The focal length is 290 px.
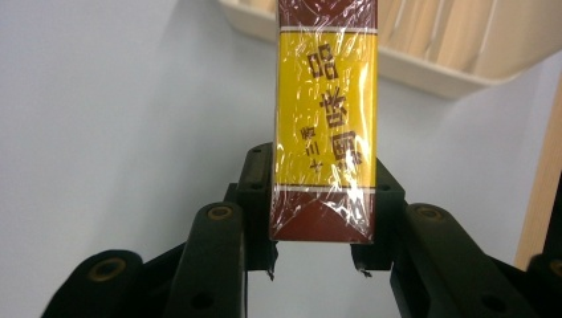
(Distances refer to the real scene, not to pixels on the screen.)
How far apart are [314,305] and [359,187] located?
18.7cm

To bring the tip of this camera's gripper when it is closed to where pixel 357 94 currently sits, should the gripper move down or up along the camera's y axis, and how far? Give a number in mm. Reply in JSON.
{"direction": "up", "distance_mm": 23}

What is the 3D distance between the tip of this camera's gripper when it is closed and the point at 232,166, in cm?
13.5

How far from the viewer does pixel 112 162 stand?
0.797 ft

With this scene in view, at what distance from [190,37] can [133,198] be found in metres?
0.15

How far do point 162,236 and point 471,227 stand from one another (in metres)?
0.25

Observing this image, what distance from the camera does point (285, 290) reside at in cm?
22.5

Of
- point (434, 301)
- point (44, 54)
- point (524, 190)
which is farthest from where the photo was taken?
point (44, 54)

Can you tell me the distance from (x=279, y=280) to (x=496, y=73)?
0.728ft

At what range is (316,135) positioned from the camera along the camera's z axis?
0.07 meters

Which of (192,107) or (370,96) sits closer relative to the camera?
(370,96)

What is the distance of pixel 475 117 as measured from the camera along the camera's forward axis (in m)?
0.24

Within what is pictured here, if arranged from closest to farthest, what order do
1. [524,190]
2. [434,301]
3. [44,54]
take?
[434,301] → [524,190] → [44,54]

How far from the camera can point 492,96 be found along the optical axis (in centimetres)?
24.0

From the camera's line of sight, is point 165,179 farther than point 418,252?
Yes

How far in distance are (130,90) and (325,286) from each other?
23.2cm

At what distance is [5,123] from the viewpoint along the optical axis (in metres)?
0.25

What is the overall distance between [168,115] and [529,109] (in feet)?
0.99

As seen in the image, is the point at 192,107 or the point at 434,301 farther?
the point at 192,107

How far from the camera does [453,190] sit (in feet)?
0.76

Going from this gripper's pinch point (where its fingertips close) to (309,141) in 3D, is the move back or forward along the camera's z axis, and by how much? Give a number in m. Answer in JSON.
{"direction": "back", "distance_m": 0.043}

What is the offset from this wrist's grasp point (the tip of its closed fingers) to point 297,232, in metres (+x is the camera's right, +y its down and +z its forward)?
(-0.005, 0.011, -0.042)

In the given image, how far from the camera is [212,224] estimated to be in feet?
0.23

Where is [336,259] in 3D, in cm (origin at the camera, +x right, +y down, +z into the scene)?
(4.3, 7.9, 22.7)

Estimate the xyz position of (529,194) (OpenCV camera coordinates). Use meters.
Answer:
(0.199, 0.028, 0.229)

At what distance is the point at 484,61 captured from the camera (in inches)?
8.81

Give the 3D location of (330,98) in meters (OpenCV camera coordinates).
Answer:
(0.012, -0.015, 0.071)
